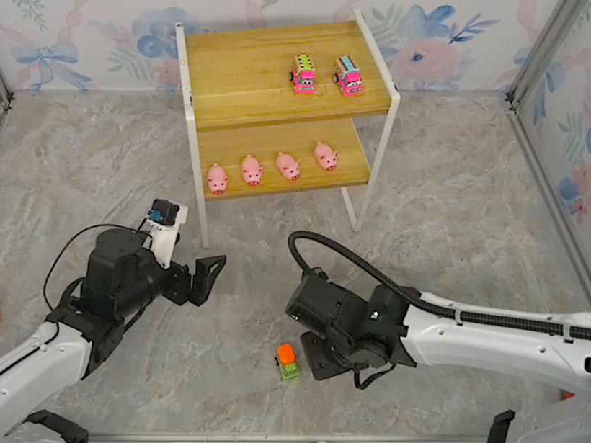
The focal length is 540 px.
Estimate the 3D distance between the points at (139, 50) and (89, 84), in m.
0.17
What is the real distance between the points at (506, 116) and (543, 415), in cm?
76.1
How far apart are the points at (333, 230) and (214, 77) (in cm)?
40.7
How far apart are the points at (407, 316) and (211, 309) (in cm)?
41.2
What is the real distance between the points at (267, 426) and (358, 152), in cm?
45.4
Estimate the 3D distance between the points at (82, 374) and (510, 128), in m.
1.02
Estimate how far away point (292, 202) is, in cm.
104.7
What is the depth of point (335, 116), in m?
0.75
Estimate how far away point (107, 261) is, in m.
0.65
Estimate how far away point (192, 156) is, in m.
0.76
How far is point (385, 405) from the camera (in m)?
0.82
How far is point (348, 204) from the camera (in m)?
1.04
